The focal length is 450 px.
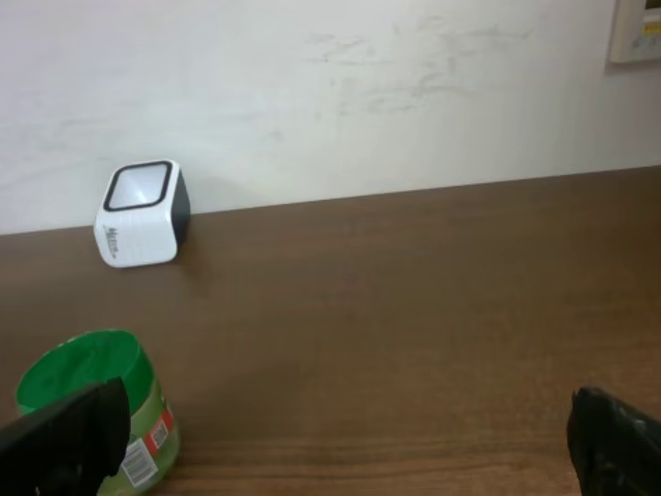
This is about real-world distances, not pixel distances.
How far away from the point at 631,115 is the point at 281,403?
0.570 m

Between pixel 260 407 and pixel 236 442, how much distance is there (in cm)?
3.2

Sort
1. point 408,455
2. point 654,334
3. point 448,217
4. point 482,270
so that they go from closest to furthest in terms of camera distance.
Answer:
point 408,455, point 654,334, point 482,270, point 448,217

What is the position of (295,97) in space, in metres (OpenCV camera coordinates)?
(-0.044, -0.191, 0.566)

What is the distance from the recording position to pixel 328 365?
1.146 feet

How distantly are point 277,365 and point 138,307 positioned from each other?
184 millimetres

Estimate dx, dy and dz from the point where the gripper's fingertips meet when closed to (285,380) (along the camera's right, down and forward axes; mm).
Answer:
(-35, 66, 245)

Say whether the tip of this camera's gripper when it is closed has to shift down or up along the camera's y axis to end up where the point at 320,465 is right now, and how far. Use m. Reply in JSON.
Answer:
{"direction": "down", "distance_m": 0.099}

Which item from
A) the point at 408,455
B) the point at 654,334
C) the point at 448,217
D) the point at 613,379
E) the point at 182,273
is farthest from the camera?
the point at 448,217

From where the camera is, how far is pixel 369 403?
312 millimetres

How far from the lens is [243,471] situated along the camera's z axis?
278 mm

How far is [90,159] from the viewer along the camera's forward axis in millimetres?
612

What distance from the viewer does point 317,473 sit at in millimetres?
270

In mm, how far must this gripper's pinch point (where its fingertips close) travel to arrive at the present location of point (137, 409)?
191

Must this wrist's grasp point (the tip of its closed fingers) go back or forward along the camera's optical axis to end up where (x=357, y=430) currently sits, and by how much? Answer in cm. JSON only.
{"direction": "forward", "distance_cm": 19.9}

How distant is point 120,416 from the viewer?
3.71 inches

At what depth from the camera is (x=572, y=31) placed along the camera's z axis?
0.522m

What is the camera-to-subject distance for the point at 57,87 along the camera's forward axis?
564 mm

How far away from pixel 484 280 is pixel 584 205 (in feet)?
0.685

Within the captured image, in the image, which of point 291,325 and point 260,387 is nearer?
point 260,387

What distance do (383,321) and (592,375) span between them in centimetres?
16.0

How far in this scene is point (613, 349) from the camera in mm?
328

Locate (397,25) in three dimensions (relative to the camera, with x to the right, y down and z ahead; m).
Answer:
(0.079, -0.262, 0.522)

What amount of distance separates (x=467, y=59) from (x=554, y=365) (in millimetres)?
384

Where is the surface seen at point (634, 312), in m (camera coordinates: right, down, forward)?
(0.248, 0.052, 0.359)

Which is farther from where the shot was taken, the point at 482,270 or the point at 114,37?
the point at 114,37

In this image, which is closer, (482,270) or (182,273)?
(482,270)
